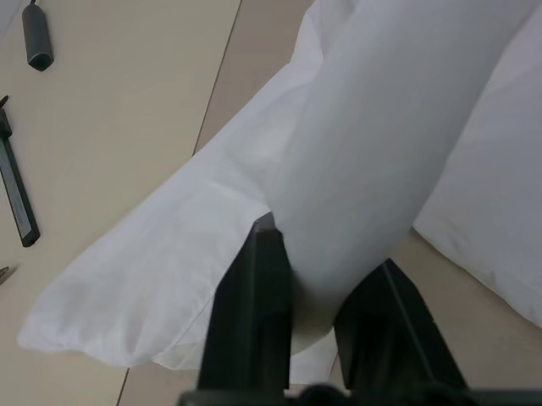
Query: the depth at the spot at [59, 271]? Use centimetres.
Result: 26 cm
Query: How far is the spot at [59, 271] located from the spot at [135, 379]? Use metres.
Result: 0.12 m
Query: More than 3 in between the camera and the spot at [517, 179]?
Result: yes
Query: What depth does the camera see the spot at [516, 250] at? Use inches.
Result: 6 in
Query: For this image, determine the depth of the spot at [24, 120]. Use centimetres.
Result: 38 cm
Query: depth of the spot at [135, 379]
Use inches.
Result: 8 in
